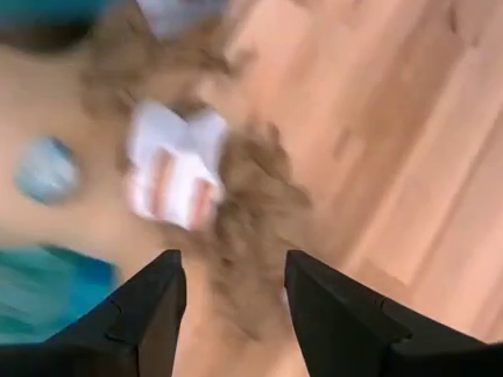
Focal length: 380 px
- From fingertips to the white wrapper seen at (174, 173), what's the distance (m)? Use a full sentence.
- From the fingertips, the distance to the white wrapper seen at (174, 173) comes to 0.14m.
